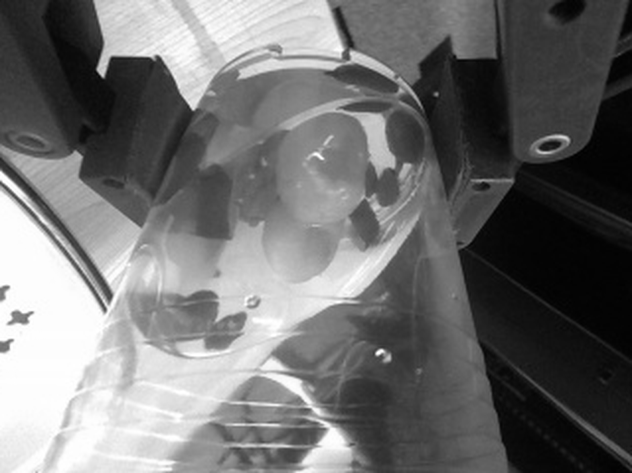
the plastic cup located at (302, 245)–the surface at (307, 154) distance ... 0.6 in
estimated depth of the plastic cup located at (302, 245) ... 2.6 in
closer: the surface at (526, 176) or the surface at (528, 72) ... The surface at (528, 72)
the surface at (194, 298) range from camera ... 2.5 in
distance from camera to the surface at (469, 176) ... 2.8 in
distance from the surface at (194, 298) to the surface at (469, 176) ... 1.9 in
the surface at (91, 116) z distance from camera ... 3.0 in
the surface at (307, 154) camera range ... 2.8 in
